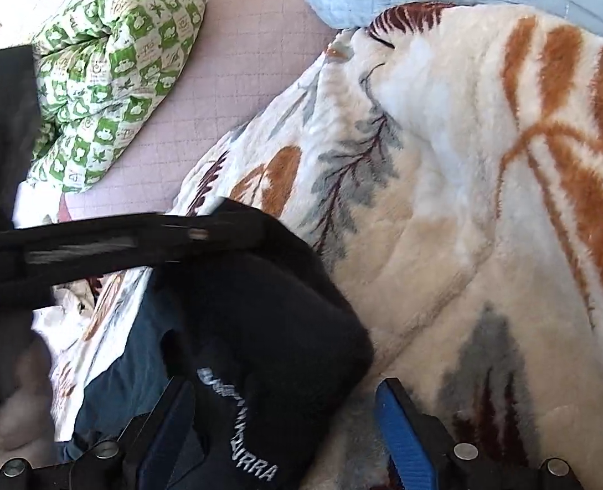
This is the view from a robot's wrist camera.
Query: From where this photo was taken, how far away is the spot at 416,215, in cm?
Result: approximately 15.1 centimeters
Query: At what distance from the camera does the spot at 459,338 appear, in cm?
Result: approximately 10.5 centimeters
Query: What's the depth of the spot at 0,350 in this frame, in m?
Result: approximately 0.086 meters
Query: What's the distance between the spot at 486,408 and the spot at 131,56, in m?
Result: approximately 0.477 meters
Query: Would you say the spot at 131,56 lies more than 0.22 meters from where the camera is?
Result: yes
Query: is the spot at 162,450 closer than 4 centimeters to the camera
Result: no
